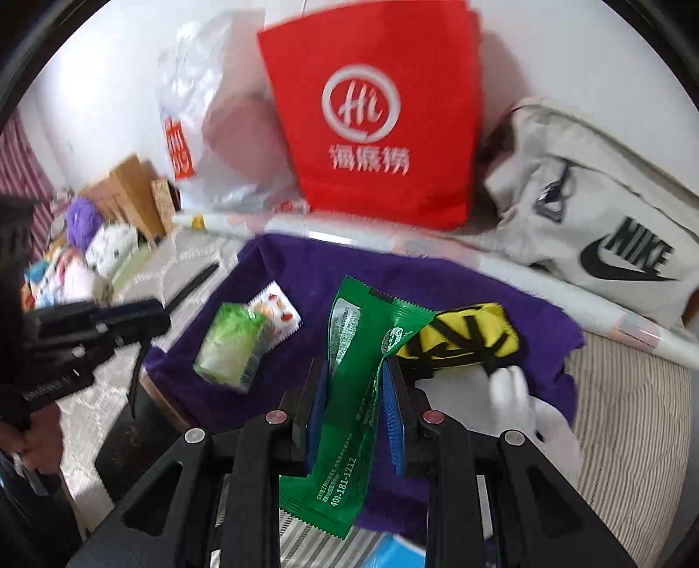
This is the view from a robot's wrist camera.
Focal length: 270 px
### How far off is point (359, 477) from whoever took this picture?
96 millimetres.

### What's the additional depth of point (168, 286) compared with point (298, 117)?
73 millimetres more distance.

### Point (206, 102) closer than point (377, 337)? Write 1 for yes and 0 for no.
0

### Distance of point (430, 180) from the lens?
I'd say 259 millimetres.

